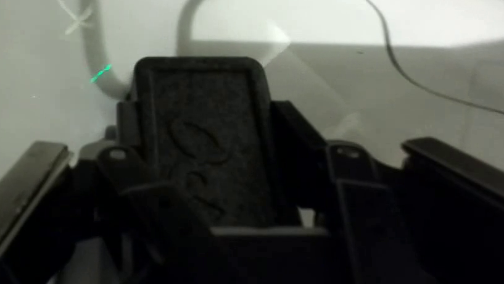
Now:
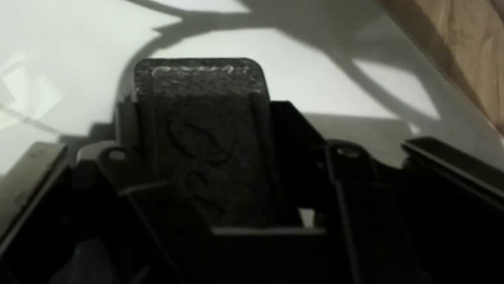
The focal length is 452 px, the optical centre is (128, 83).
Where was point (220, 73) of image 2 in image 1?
moved
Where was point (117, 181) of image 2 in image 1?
on the gripper
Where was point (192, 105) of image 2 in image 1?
moved
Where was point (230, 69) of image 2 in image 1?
moved
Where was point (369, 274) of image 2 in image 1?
on the gripper
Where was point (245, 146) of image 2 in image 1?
moved
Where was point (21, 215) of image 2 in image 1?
on the gripper
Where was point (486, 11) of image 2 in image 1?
out of view
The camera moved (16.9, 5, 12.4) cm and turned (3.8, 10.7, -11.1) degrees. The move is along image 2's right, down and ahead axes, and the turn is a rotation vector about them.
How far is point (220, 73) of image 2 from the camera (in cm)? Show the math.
In image 1: it moved, so can't triangulate
Depth ≈ 16.5 cm
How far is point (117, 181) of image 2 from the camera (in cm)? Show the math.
In image 1: it moves with the camera, so can't triangulate
Depth ≈ 10.8 cm
